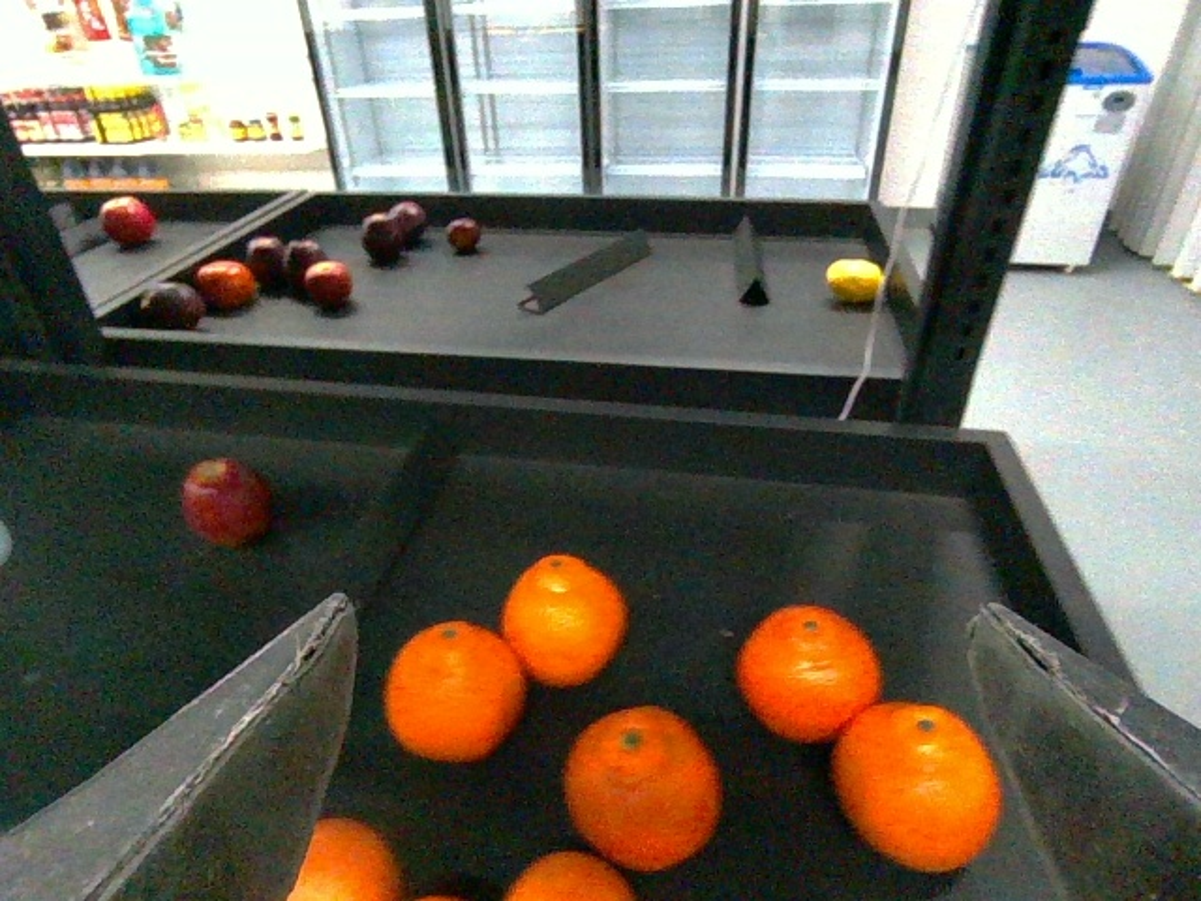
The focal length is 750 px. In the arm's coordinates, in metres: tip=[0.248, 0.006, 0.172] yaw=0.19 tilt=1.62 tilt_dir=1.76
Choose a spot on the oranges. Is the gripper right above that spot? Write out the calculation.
Oranges: pixel (642, 785)
Where the gripper would land: below the image
Offset right in the image ≈ 0.006 m
Offset up in the image ≈ 0.209 m
Image right, in the arm's axes = (cos(yaw), sin(yaw)) = (cos(0.19), sin(0.19)) = (0.982, 0.189)
Image up, in the arm's axes = (-sin(yaw), cos(yaw)) = (-0.189, 0.982)
Move = offset right * image right + offset up * image up = 0.006 * (0.982, 0.189) + 0.209 * (-0.189, 0.982) = (-0.034, 0.206) m
Goal = tip + move = (0.248, 0.006) + (-0.034, 0.206) = (0.214, 0.212) m
Length of the move = sqrt((-0.034)^2 + 0.206^2) = 0.209 m
Lined up (within 0.02 m)? 0.209 >= 0.02, so no
